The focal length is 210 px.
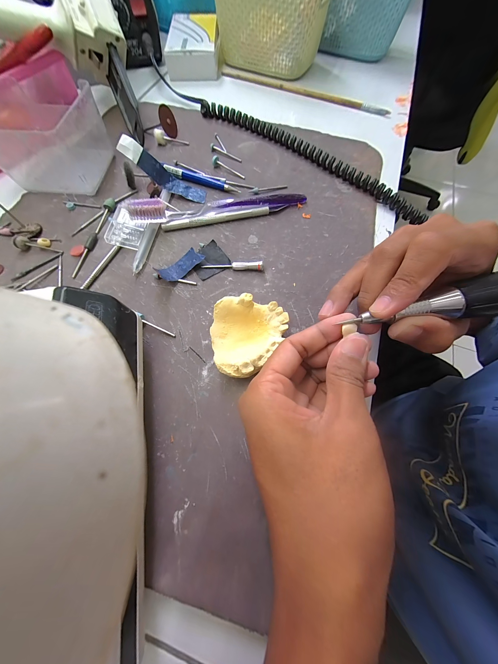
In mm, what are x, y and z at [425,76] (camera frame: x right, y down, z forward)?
(649, -941, 780)

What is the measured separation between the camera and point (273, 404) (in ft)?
0.360

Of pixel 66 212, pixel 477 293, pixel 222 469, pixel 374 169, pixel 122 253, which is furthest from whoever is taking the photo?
pixel 374 169

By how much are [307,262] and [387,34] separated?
0.472 m

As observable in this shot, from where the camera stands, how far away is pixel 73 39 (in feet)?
0.771

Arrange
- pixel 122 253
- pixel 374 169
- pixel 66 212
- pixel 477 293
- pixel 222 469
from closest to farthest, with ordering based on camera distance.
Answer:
pixel 477 293
pixel 222 469
pixel 122 253
pixel 66 212
pixel 374 169

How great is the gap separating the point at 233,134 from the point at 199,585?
0.450 meters

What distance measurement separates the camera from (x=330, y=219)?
236 millimetres

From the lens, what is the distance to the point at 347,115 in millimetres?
332

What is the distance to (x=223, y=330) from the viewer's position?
0.175 meters

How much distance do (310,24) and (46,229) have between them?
445 millimetres

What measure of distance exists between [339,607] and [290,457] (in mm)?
43

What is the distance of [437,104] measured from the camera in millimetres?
887

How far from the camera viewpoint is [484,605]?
14.3 cm

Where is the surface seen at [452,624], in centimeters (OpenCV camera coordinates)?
(14.0, 20.1, 14.6)

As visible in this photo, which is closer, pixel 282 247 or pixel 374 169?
pixel 282 247

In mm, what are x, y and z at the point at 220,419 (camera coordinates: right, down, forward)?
(-21, 65, 158)

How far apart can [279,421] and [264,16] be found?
518mm

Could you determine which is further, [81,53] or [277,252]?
[81,53]

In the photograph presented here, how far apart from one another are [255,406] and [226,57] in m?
0.559

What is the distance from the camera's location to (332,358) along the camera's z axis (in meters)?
0.124

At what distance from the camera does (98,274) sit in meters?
0.203

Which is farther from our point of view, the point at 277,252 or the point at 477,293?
the point at 277,252
